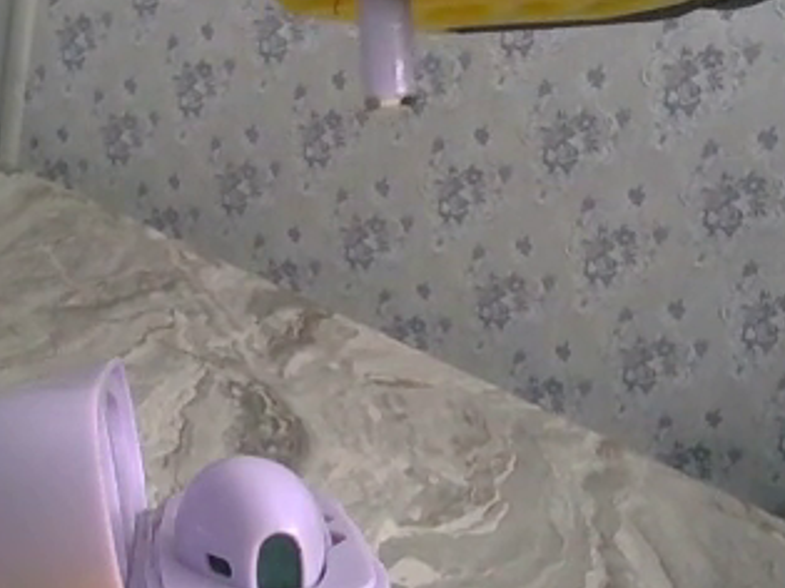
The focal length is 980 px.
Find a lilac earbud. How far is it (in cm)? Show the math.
Pixel: (247, 521)
Endpoints: (175, 524), (325, 524)
Size in the image = 325 − 175 = 150 px
Physical size ≈ 1.2 cm
Depth = focal length × physical size / size in the image = 980 × 1.2 / 150 = 7.8 cm
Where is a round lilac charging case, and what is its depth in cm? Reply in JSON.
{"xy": [257, 584], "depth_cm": 7.6}
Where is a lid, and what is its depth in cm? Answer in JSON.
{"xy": [41, 469], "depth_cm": 7.6}
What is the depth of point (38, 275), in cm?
67.5
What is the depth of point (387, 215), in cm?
76.1
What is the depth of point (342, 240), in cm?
78.6
